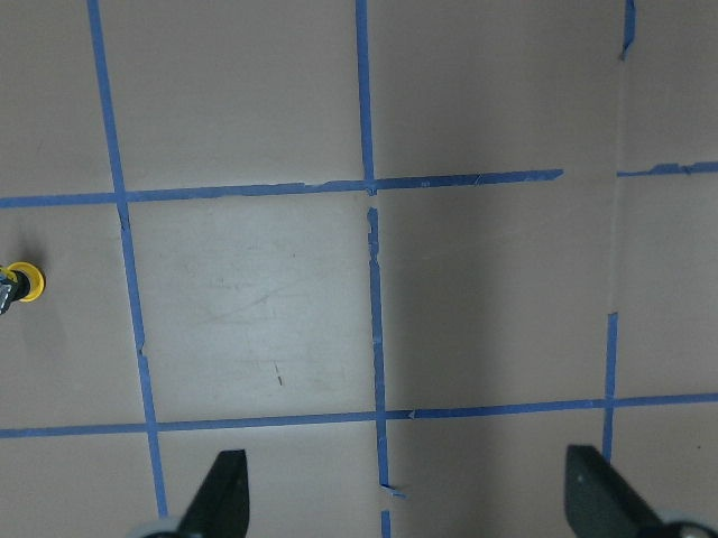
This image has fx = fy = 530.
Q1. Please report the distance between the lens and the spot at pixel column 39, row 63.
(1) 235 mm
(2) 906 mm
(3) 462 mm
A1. 3

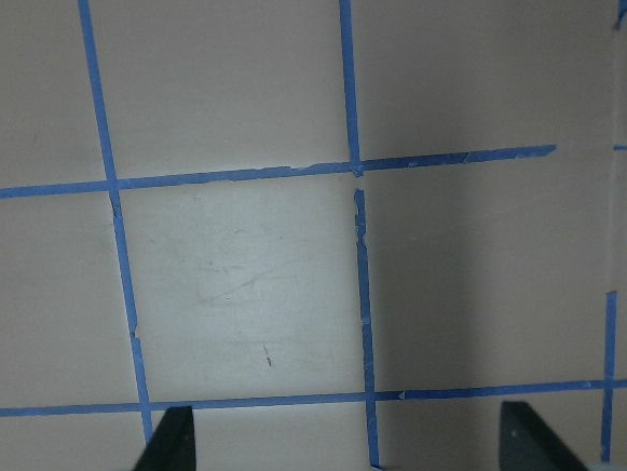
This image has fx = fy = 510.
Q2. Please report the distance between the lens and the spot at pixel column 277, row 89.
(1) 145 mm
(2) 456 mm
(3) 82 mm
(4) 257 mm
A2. 2

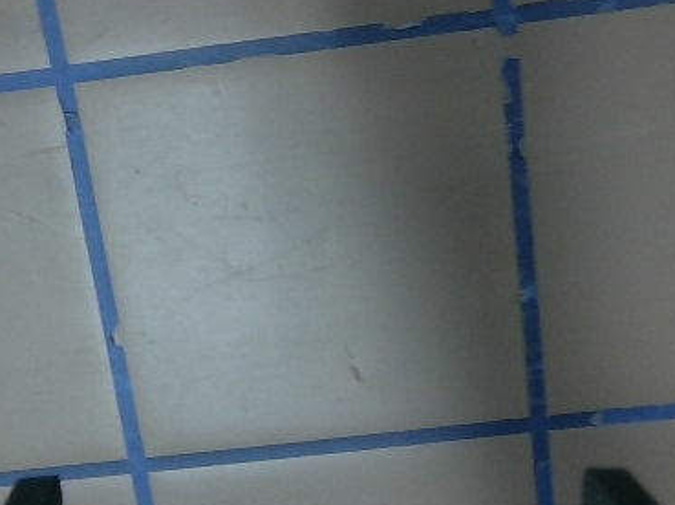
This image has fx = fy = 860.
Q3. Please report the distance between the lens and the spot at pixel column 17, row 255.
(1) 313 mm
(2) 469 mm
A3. 2

